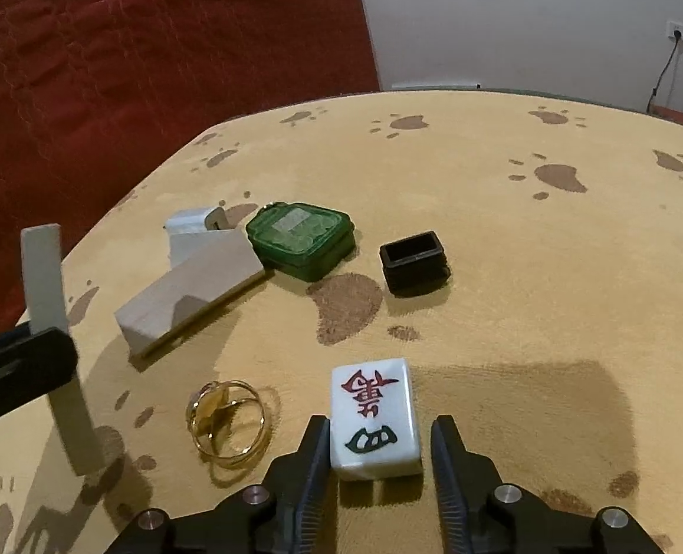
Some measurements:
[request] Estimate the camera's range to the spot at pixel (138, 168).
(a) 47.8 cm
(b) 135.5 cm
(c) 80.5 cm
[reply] (a) 47.8 cm
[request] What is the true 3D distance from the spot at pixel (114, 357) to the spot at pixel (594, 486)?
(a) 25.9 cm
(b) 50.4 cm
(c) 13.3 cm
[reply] (a) 25.9 cm
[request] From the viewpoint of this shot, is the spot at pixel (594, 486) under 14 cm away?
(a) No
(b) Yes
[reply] (b) Yes
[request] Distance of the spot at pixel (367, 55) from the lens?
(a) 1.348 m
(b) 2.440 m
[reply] (a) 1.348 m
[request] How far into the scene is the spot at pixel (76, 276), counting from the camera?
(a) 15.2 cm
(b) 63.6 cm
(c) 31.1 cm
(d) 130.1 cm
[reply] (c) 31.1 cm
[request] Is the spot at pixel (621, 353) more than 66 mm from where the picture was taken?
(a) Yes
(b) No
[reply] (a) Yes
